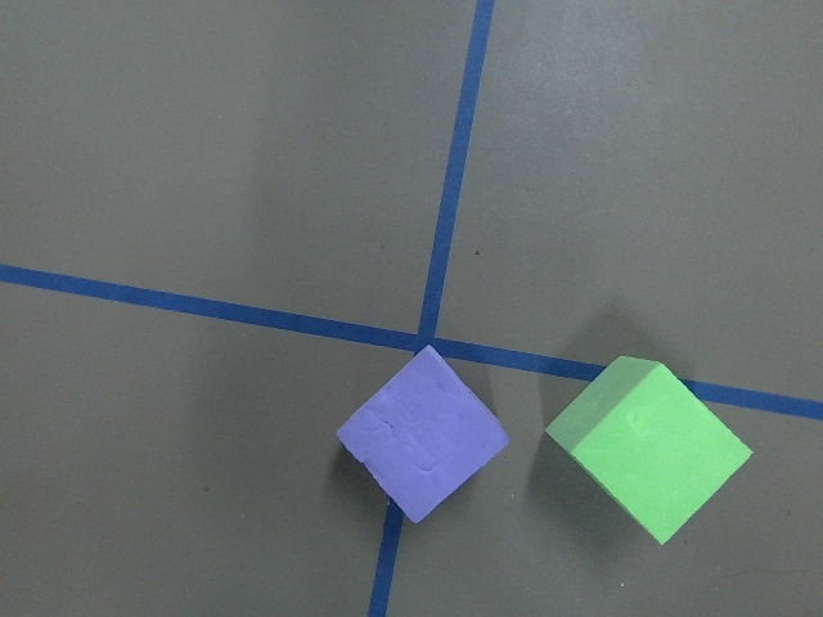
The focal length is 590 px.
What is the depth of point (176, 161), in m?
0.347
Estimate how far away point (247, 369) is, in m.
0.343
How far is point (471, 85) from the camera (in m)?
0.342
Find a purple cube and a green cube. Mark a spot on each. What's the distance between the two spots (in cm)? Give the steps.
Purple cube: pixel (423, 436), depth ≈ 28.1 cm
Green cube: pixel (646, 446), depth ≈ 27.4 cm
Offset in the image plane ≈ 10.3 cm
Depth offset = 28.1 - 27.4 = 0.7 cm
Straight-line distance = √(offset in the image plane² + depth offset²) = √(10.3² + 0.7²) = 10.3 cm
